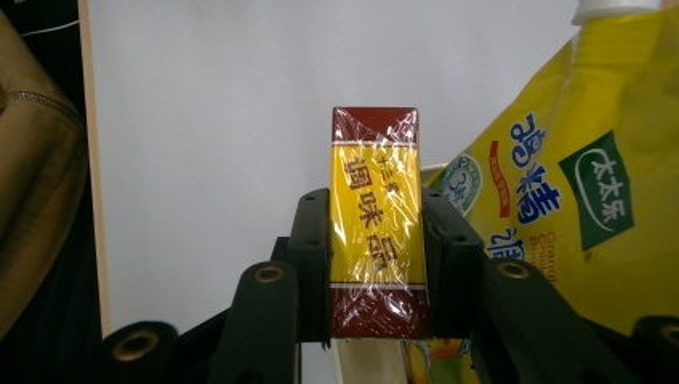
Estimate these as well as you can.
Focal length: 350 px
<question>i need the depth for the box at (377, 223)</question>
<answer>Roughly 9.2 cm from the viewpoint.</answer>
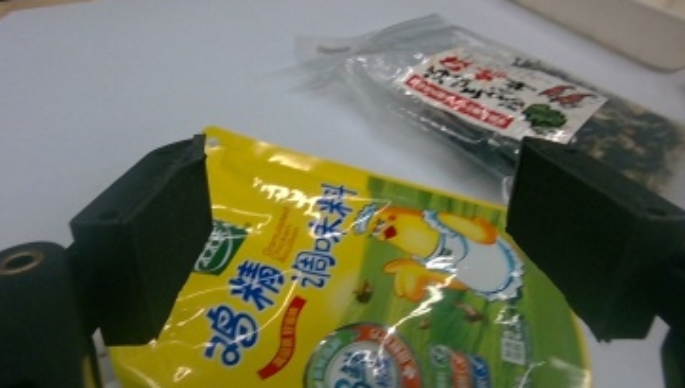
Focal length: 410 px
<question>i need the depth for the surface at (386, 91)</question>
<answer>Roughly 31.1 cm from the viewpoint.</answer>
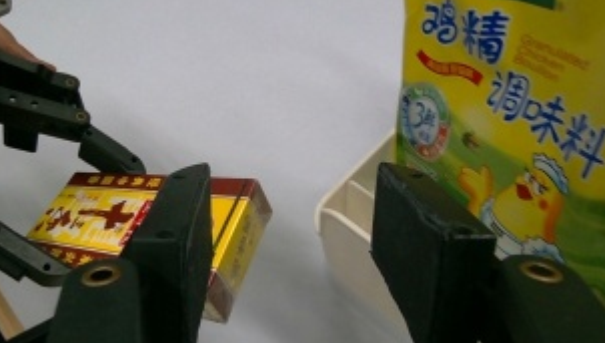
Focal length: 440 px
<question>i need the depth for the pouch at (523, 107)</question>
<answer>Roughly 18.1 cm from the viewpoint.</answer>
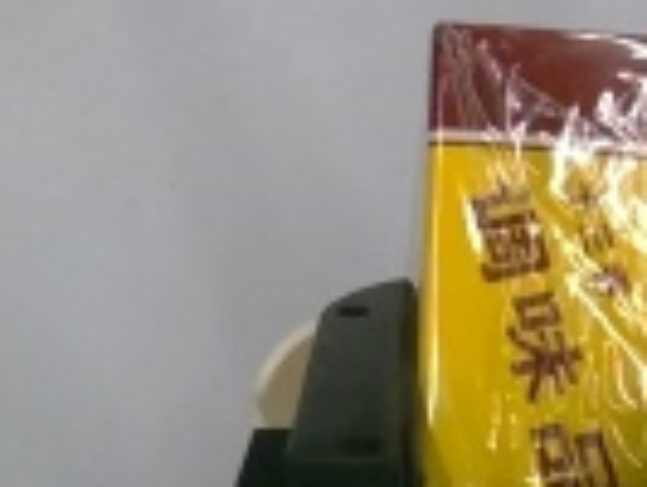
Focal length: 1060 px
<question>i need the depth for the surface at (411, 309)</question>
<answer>Roughly 10.8 cm from the viewpoint.</answer>
